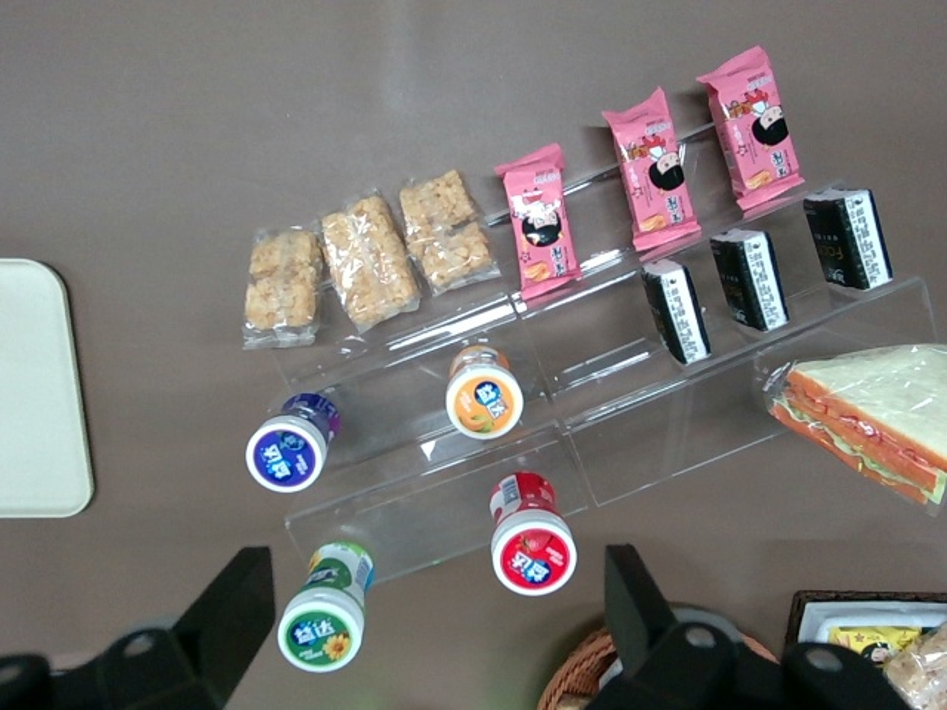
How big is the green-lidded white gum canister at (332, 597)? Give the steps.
Physical size ≈ 9.2 cm
Endpoints: (308, 671), (350, 543)
Size in pixels = √((350 - 308)² + (671 - 543)²) = 135 px
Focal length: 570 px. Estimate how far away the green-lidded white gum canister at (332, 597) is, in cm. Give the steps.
Depth = focal length × physical size / size in pixels = 570 × 9.2 / 135 = 38.8 cm
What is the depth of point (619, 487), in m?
0.607
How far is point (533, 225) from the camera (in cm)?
48.6
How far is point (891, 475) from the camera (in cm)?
36.3
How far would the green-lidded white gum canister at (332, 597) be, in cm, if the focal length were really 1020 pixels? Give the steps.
Depth = focal length × physical size / size in pixels = 1020 × 9.2 / 135 = 69.5 cm
